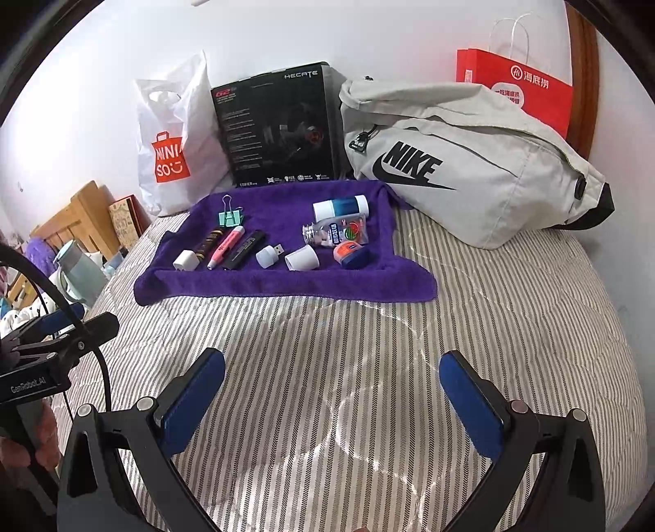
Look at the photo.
1. What's the spatial distance between the surface at (289,320) and the surface at (436,187) in mm?
Approximately 247 millimeters
2. How far is the surface at (472,279) from me, looking through this camera in mm?
Approximately 273 millimeters
3. How far back from the lens is the surface at (305,349) in mm?
Approximately 239 millimeters
4. What's the as-the-crow-flies distance from the surface at (527,137) to the surface at (472,279) in mm?
Approximately 186 millimeters
5. From this vantage point, how far off is the surface at (527,137) in mm?
Approximately 181 millimeters
6. what is distance of the surface at (436,187) to the camera
Use mm.
Approximately 295 millimeters
7. If I drew a straight line from the surface at (452,413) to the surface at (305,349), how long would it be in mm?
Approximately 151 millimeters
